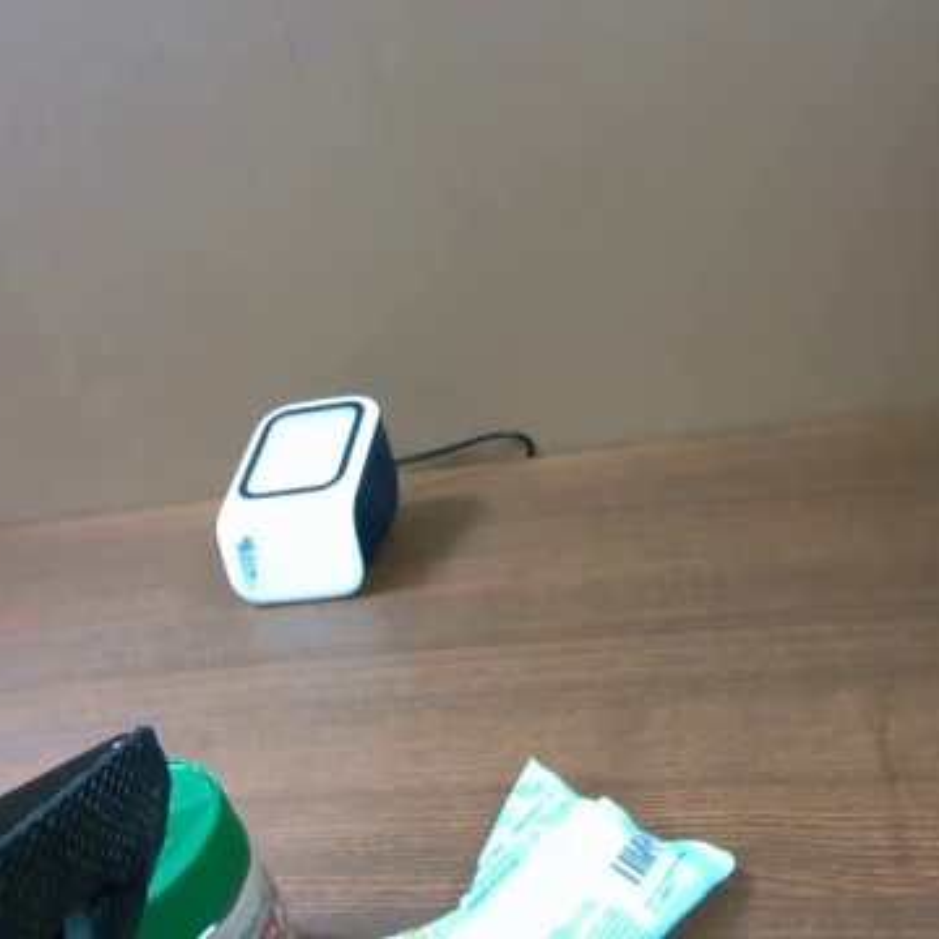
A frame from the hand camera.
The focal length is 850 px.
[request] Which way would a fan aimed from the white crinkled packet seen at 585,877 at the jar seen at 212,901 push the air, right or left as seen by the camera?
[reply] left
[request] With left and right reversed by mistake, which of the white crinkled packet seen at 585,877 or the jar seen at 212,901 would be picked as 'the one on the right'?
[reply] the jar
